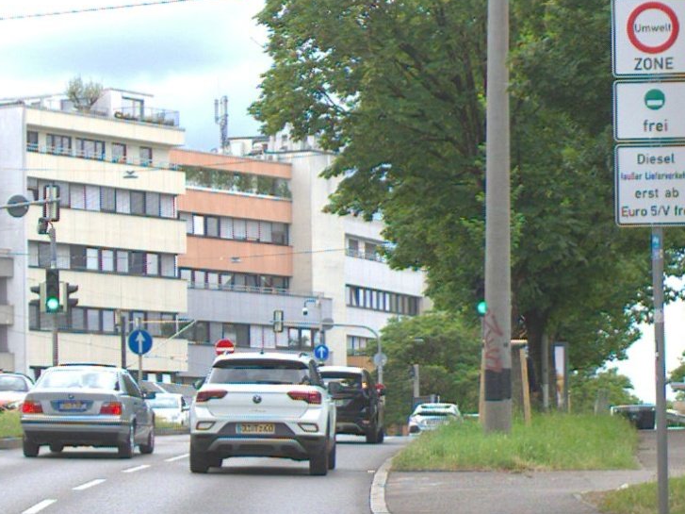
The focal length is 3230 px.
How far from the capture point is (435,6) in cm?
5680

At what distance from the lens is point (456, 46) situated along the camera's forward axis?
185 ft

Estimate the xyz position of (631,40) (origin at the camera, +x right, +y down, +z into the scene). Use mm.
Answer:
(2391, -1777, 26895)

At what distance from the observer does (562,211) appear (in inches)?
2152

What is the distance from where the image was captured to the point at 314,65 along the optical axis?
176 ft

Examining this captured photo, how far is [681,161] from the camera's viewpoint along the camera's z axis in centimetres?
2369

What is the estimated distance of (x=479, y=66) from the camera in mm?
55313

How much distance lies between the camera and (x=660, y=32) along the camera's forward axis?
2376 centimetres

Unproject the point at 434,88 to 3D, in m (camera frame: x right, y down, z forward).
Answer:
(1.60, -2.91, 56.16)

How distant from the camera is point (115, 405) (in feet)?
152

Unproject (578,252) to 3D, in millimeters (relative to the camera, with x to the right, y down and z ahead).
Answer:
(4000, -80, 55091)

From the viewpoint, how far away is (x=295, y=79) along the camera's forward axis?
56309 mm
